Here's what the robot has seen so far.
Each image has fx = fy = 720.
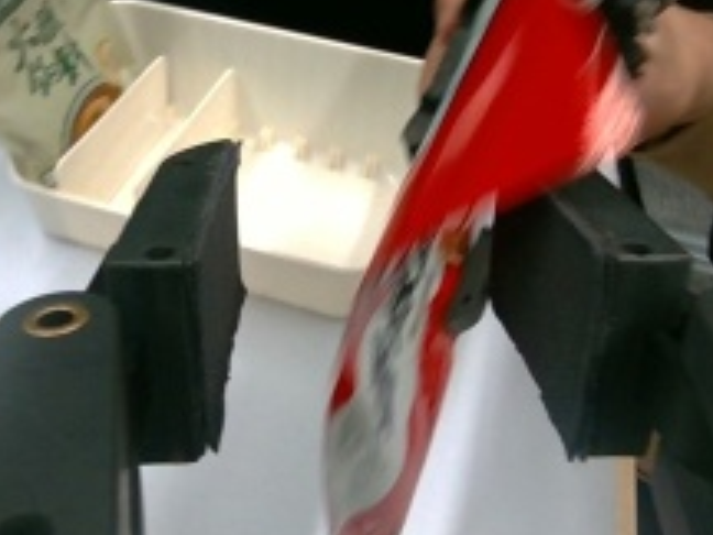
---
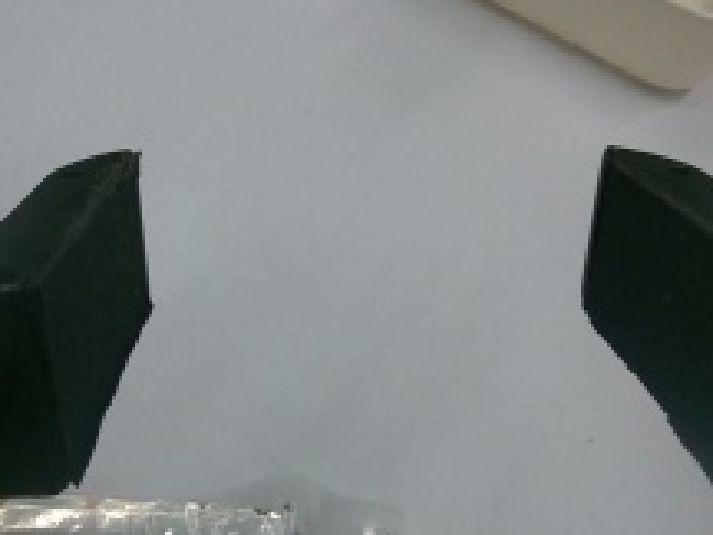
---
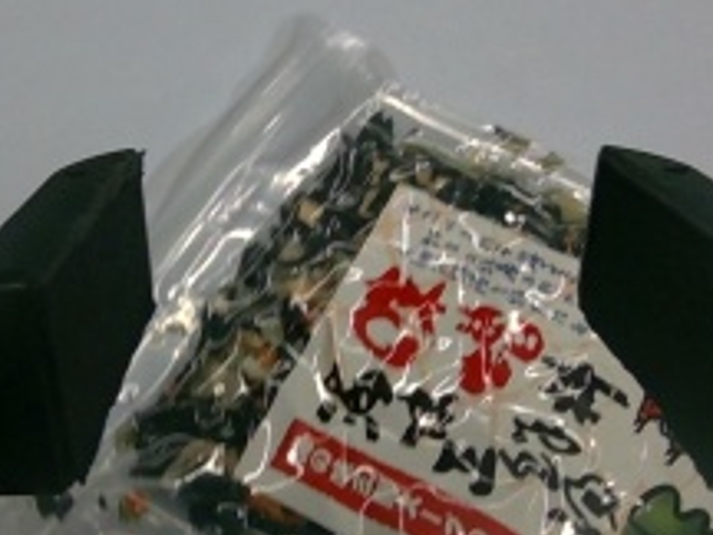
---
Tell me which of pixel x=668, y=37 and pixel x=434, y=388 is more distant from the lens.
pixel x=668, y=37
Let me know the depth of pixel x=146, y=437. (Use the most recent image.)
0.171 m
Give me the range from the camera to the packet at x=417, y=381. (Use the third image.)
0.184 m
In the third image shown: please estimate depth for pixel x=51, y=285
0.073 m
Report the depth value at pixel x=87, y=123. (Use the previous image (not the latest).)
0.300 m
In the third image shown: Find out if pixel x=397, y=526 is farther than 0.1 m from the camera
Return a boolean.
true
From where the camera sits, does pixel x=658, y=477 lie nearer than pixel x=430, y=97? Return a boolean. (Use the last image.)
true
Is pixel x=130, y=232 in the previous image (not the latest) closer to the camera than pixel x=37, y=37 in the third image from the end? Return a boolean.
true
